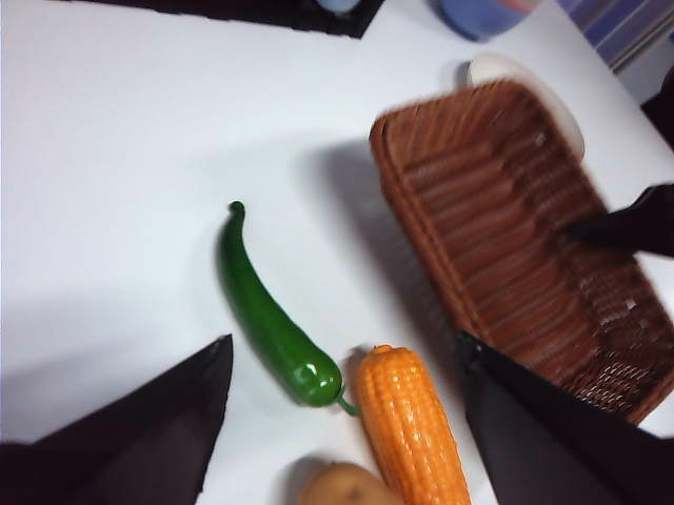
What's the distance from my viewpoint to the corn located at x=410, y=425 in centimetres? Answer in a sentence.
The range from the camera to the corn located at x=410, y=425 is 29.8 centimeters.
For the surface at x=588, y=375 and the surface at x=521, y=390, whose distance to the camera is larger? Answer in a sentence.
Comparing how far the surface at x=588, y=375 and the surface at x=521, y=390 are from the camera, the farther is the surface at x=588, y=375.
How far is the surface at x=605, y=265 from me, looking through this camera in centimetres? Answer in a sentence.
The distance between the camera and the surface at x=605, y=265 comes out to 41.5 centimeters.
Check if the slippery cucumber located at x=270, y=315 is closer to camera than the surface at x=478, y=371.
no
